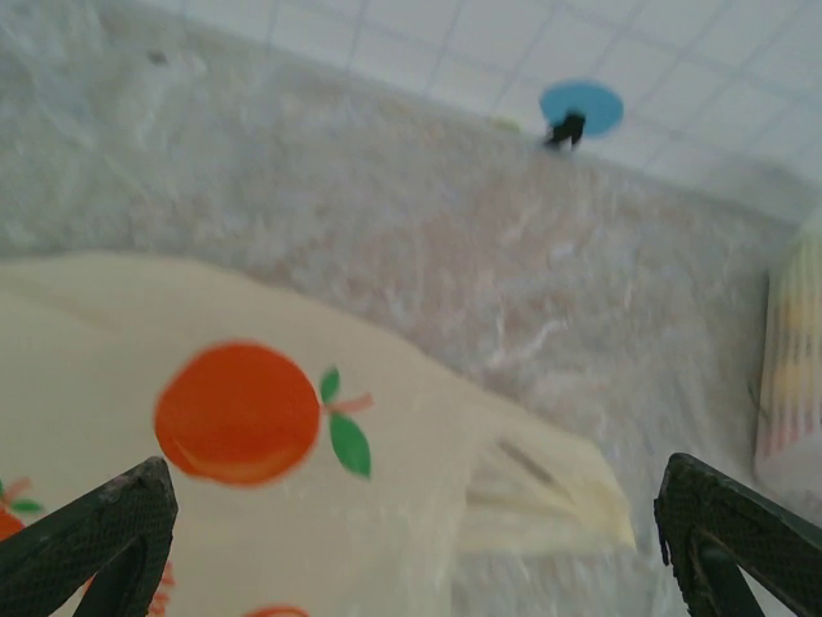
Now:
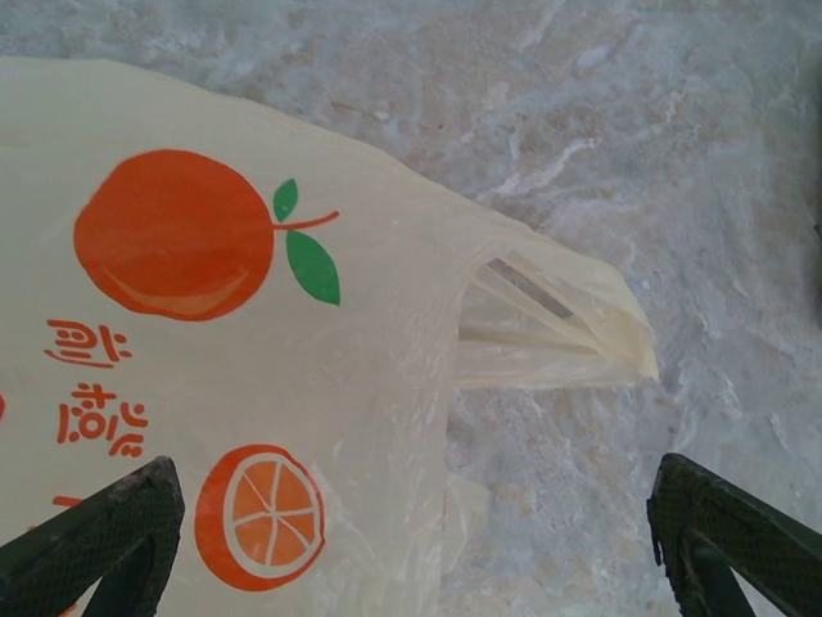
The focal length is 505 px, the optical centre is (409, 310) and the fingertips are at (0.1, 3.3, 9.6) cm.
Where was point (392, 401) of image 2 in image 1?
[407, 565]
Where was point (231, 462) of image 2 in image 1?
out of view
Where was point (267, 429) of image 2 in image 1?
[291, 591]
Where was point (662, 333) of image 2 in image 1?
[634, 499]
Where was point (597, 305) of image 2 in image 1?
[579, 477]
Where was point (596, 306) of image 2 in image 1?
[578, 478]
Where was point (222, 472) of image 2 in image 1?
out of view
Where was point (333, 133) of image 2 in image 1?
[364, 323]
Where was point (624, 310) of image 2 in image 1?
[602, 482]
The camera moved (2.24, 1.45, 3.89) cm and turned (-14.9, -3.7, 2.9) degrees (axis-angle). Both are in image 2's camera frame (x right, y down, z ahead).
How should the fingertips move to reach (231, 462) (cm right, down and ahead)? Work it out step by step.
Same point in image 1: out of view, so can't triangulate
Depth ≈ 21.4 cm
Right of the camera = (x − centre x) × depth / focal length = (231 − 409) × 21.4 / 505 = -7.5 cm
Down from the camera = (y − centre y) × depth / focal length = (462 − 310) × 21.4 / 505 = 6.4 cm
From the fingertips = (right, down, depth) − fingertips = (-7.5, 6.4, 21.4) − (0.1, 3.3, 9.6) = (-7.6, 3.1, 11.8) cm
If I closed now, would that point be between the fingertips? no
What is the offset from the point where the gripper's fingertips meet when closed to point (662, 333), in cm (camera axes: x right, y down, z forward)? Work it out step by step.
Same point in image 1: (634, 499)
Lens distortion: small, but the parallax is too slight for a reliable depth
Depth ≈ 30.8 cm
Right of the camera = (x − centre x) × depth / focal length = (662 − 409) × 30.8 / 505 = 15.4 cm
Down from the camera = (y − centre y) × depth / focal length = (333 − 310) × 30.8 / 505 = 1.4 cm
From the fingertips = (right, down, depth) − fingertips = (15.4, 1.4, 30.8) − (0.1, 3.3, 9.6) = (15.3, -1.9, 21.2) cm
If I closed now, would that point be between the fingertips? no
